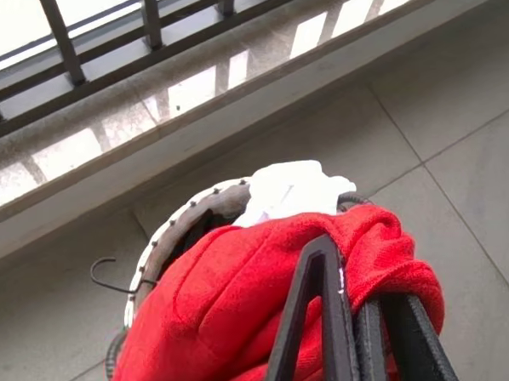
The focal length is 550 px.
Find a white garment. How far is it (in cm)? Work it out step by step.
Location: (293, 190)
Edges: (251, 196), (352, 182)
Apparent span = √((352 - 251)² + (196 - 182)²) = 102 px
Physical span ≈ 15.1 cm
Distance from the camera = focal length · physical span / apparent span = 550 · 15.1 / 102 = 81.4 cm
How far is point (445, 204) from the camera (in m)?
1.25
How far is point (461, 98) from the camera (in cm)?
130.9
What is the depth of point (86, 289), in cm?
110.5
